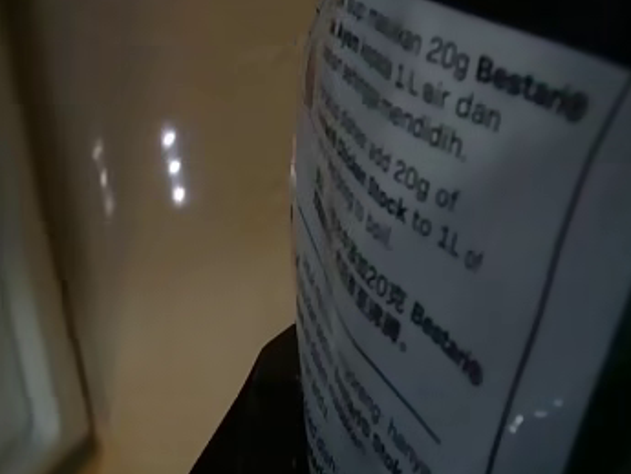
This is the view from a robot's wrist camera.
(1) If you measured straight from the spot at pixel (53, 326) to the spot at pixel (81, 396) with a ruler, what would you get in meters? Just the number.
Solution: 0.067
(2) Give the pixel coordinates of a packet.
Solution: (474, 216)
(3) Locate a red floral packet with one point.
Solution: Red floral packet not visible
(4) farther from camera: the spot at pixel (44, 249) or the spot at pixel (463, 19)?
Solution: spot at pixel (44, 249)
